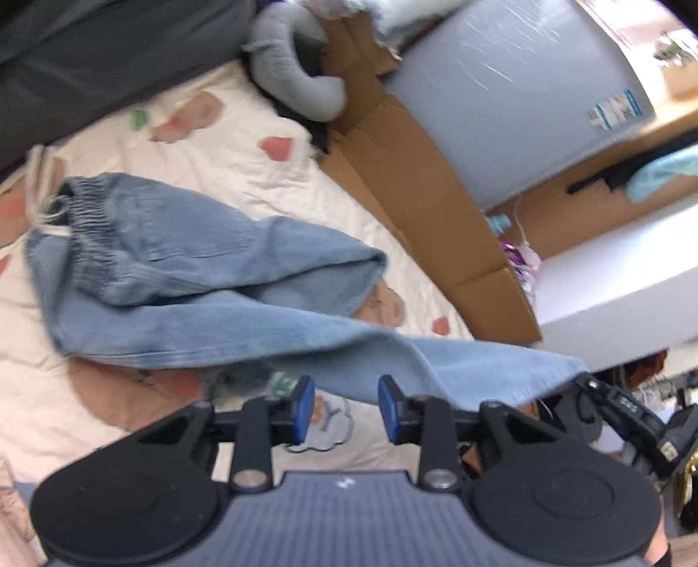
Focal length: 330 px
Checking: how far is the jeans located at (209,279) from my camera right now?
14.3 in.
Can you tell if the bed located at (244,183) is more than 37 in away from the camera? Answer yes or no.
No.
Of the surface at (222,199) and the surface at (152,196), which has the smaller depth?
The surface at (152,196).
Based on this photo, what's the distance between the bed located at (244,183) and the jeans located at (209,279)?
9.3 in.
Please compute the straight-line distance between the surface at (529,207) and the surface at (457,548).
42.0 in.
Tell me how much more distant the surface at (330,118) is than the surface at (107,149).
11.0 in.
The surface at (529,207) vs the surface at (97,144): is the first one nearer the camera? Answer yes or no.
No.
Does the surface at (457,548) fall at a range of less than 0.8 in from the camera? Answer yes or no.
No.
